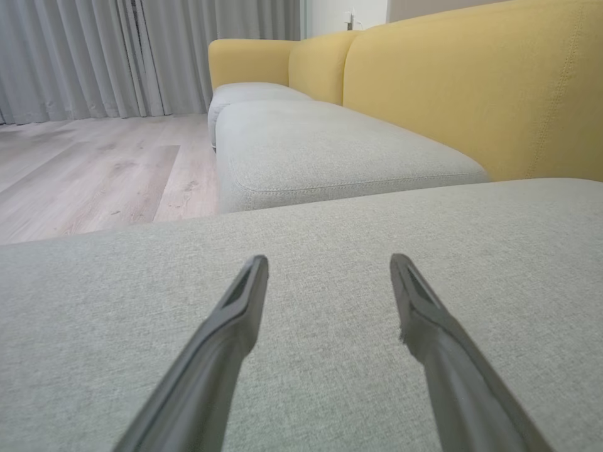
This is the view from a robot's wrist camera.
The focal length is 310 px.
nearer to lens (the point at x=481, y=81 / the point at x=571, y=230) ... point at x=571, y=230
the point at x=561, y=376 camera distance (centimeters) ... 14.3
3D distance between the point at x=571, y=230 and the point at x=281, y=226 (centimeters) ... 29.1
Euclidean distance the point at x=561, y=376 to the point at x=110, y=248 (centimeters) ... 33.9
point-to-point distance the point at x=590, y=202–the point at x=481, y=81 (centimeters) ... 45.6
